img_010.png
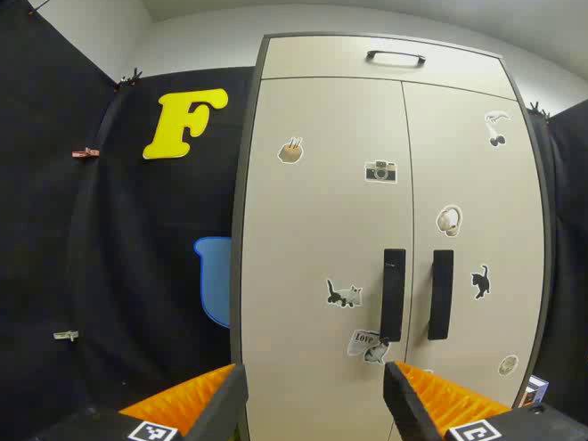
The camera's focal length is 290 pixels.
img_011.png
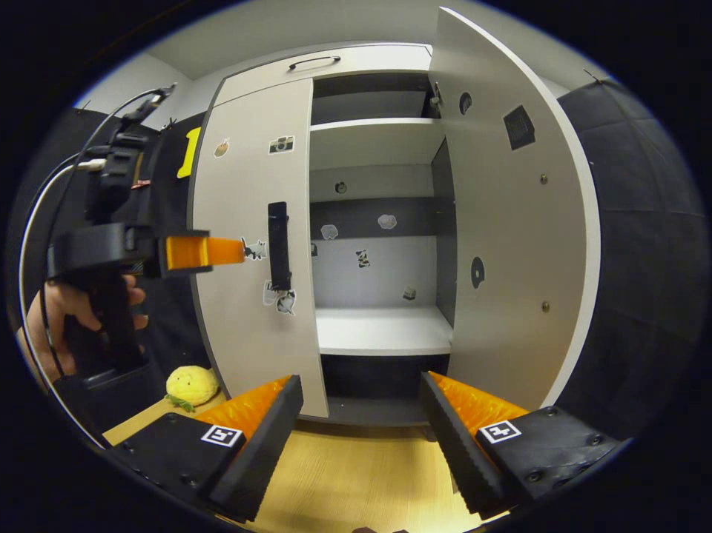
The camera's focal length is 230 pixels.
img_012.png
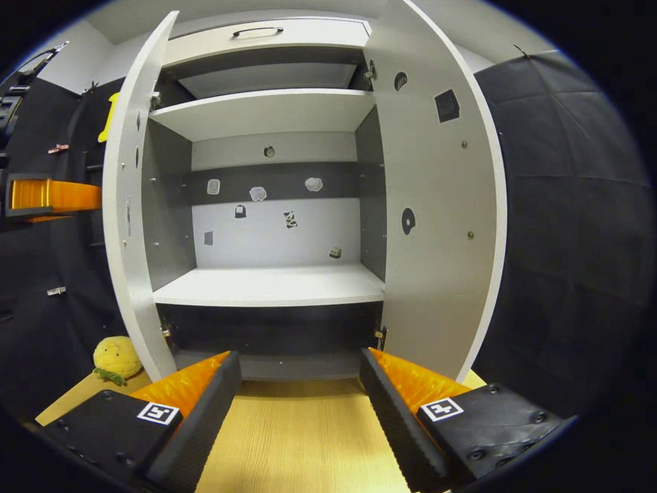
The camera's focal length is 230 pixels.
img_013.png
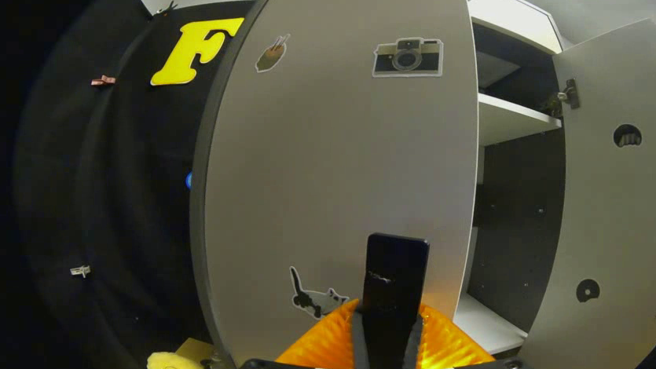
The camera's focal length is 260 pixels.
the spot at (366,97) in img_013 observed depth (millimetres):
199
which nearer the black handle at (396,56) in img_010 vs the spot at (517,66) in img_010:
black handle at (396,56) in img_010
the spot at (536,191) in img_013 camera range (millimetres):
334
